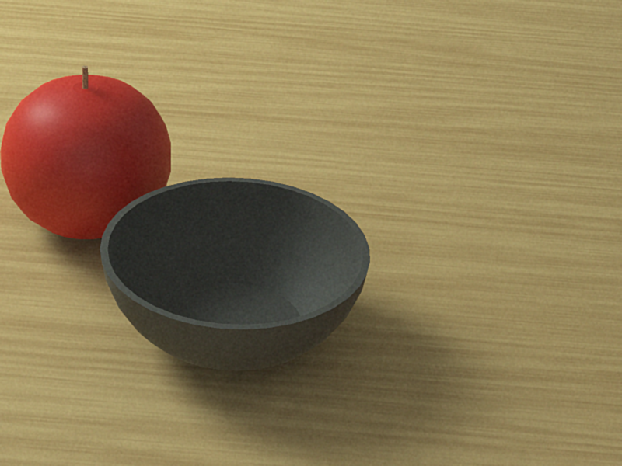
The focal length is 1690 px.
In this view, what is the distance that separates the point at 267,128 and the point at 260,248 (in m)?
0.13

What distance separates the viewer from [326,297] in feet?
2.32

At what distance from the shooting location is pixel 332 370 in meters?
0.69

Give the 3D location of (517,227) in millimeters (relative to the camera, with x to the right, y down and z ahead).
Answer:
(96, -3, 788)

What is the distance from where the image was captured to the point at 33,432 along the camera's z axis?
64.7cm

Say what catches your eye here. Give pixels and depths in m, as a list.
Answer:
- bowl [234, 270]: 0.731 m

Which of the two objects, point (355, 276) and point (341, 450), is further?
point (355, 276)

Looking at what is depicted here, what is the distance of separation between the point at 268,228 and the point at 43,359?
114mm

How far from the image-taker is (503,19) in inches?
38.17

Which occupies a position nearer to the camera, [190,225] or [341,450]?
[341,450]

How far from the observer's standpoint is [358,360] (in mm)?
696

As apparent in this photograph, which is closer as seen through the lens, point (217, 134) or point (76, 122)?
point (76, 122)

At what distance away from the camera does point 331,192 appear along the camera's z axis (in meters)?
0.80

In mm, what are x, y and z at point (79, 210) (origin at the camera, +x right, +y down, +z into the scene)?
(-99, -10, 723)

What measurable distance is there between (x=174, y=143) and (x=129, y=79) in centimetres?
6.9

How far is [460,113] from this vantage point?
2.872ft

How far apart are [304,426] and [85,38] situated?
0.34 meters

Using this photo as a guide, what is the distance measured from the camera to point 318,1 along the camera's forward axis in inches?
38.42
